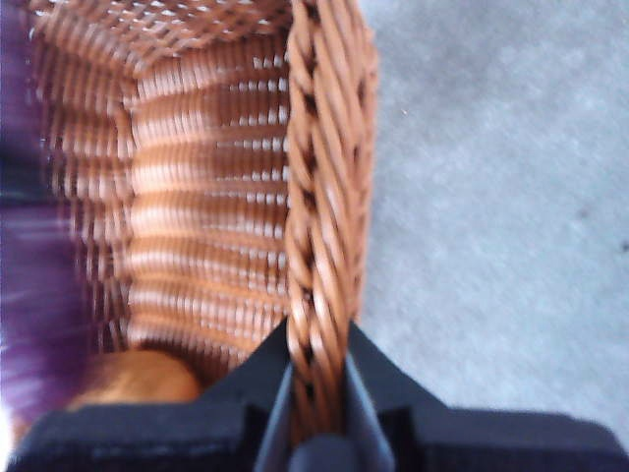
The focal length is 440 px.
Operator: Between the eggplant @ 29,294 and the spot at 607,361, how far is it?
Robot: The distance is about 27.4cm.
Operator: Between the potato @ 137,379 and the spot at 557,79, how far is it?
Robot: The distance is about 24.9cm.
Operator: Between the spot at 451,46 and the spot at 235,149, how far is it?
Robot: The distance is about 15.5cm.
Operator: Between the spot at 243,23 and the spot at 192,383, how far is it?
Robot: The distance is about 15.1cm.
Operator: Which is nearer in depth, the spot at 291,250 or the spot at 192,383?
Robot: The spot at 291,250 is in front.
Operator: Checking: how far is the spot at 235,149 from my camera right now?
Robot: The depth is 19.1cm.
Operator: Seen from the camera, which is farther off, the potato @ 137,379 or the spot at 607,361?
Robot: The spot at 607,361 is the farther one.
